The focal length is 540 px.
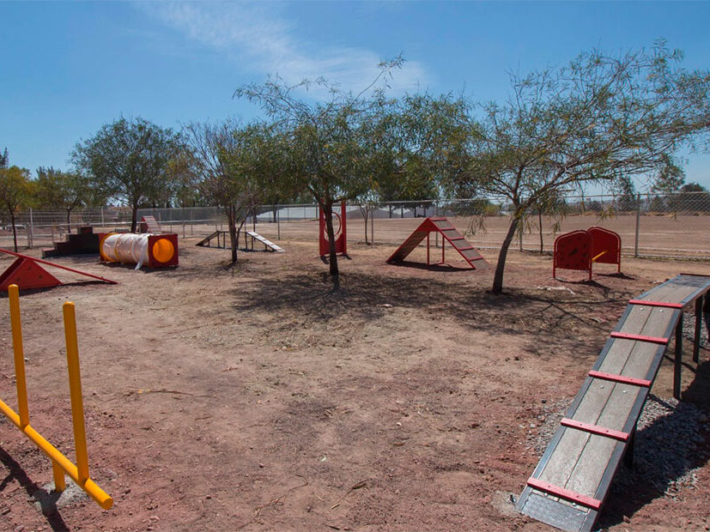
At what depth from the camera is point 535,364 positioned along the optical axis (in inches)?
227

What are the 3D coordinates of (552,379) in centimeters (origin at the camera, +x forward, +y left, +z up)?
(525, -188, -109)

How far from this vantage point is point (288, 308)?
8838 millimetres

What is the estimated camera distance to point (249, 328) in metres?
7.37

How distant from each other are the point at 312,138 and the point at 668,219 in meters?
27.9

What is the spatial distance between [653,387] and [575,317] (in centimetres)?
304

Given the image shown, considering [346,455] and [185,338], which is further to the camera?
[185,338]

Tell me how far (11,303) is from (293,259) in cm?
1350

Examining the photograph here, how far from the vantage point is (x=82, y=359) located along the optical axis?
18.7 feet

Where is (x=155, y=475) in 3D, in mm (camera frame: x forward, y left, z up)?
(3306, 1259, -1324)

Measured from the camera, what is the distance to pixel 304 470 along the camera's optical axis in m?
3.43

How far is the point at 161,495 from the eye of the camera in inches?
121

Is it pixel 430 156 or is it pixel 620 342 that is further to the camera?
pixel 430 156

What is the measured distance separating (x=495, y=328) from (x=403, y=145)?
4.89m

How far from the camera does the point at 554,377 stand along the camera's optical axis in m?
5.33

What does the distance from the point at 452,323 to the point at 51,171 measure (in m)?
43.5

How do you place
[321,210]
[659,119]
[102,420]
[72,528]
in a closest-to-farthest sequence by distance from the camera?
[72,528], [102,420], [659,119], [321,210]

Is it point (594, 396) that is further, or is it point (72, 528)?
point (594, 396)

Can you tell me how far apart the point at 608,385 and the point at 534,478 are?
3.59 ft

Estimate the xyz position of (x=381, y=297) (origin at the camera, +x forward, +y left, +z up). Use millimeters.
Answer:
(9776, -470, -568)

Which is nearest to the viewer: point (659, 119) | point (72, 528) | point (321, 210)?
point (72, 528)

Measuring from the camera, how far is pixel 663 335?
4.39m

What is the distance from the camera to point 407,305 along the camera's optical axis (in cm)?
892
